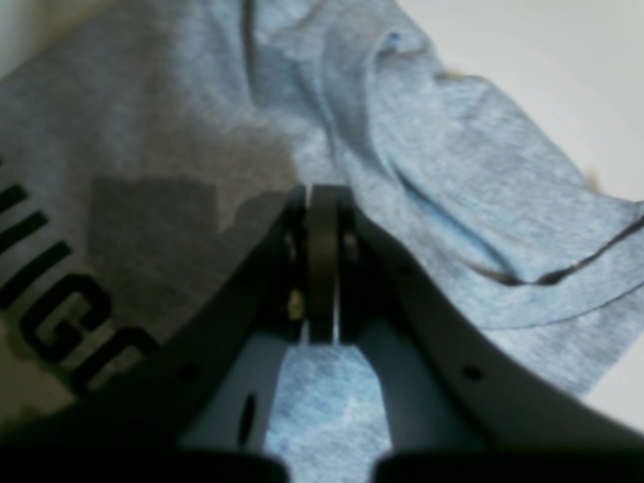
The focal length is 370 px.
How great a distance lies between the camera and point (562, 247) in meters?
0.157

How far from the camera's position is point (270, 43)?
15.3cm

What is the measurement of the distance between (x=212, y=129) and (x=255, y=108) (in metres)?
0.020

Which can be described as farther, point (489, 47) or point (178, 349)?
point (489, 47)

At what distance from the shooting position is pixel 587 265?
6.12 inches

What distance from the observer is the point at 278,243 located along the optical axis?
3.68 inches

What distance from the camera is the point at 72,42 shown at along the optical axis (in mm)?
153

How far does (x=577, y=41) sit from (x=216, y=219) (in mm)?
195

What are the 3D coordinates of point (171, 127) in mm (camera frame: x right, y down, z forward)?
(-63, -48, 155)

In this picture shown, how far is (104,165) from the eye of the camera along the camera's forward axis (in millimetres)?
153

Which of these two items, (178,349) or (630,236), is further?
(630,236)

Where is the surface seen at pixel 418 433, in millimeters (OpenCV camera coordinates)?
(18, 36, 69)

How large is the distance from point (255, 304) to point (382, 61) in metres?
0.128

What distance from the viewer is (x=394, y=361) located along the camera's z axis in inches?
3.03

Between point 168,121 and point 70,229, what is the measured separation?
0.059m

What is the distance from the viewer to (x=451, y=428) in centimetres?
5.4

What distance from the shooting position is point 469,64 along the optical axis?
0.578ft

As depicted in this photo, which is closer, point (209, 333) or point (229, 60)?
point (209, 333)

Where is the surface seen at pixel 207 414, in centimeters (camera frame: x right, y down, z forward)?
(-1.6, 2.5, 5.2)

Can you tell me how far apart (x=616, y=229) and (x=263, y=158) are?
157mm

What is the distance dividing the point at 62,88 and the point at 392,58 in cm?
13.7
